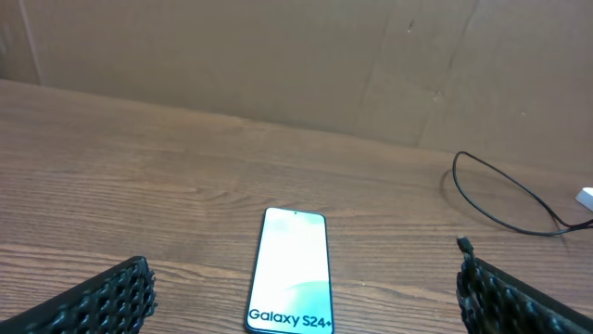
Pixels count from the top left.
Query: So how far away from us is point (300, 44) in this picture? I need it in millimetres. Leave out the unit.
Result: 551
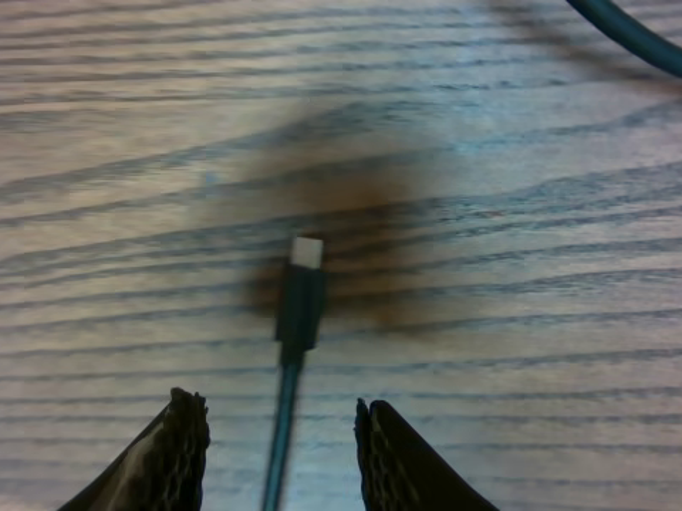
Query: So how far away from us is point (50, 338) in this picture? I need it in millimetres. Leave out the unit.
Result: 128
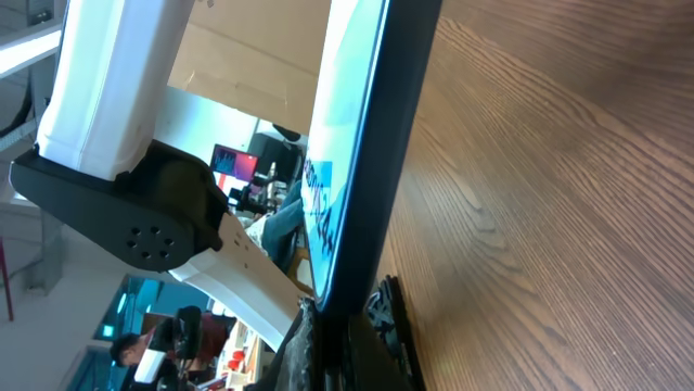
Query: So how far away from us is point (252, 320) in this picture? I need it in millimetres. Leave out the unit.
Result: 354
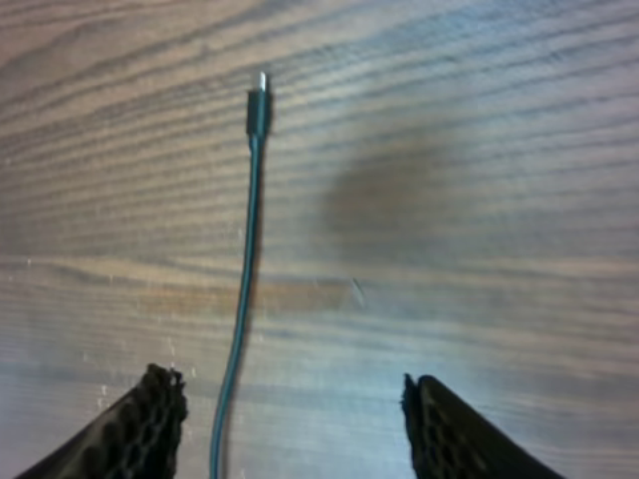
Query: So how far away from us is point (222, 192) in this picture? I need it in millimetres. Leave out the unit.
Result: 212
